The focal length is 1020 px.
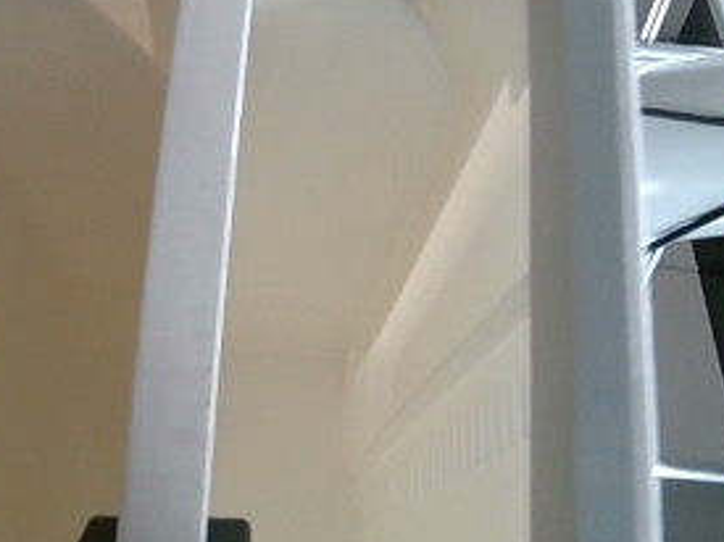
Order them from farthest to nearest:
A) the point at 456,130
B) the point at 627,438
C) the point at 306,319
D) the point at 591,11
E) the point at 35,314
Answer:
the point at 306,319 > the point at 35,314 > the point at 456,130 > the point at 591,11 > the point at 627,438

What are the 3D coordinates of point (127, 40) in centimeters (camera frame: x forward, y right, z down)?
(22.1, -5.2, -5.1)

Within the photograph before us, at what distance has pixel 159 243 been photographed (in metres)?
0.16

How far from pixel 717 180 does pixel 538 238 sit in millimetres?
436

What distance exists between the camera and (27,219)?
284mm

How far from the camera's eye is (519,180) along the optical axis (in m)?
0.22

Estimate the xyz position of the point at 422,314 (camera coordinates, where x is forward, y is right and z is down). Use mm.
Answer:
(323, 18, 13)

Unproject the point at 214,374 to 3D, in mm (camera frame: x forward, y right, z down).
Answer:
(151, -22, 15)

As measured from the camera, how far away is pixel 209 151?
0.535 ft

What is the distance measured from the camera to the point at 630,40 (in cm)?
17.9

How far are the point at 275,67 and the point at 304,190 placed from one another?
7.2 cm

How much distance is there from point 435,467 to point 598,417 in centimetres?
13.6

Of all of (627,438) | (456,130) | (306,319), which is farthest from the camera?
(306,319)

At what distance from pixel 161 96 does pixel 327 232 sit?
9.7 cm

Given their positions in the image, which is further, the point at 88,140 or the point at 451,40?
the point at 88,140

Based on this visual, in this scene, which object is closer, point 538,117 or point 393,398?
point 538,117

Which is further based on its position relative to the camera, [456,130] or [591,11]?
[456,130]

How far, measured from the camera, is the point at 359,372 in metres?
0.46

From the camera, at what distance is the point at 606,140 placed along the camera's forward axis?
0.568 feet

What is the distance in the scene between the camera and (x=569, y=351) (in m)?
0.16

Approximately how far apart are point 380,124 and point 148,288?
0.11 metres

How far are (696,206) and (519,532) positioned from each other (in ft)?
1.36

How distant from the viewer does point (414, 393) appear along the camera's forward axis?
32.9 cm
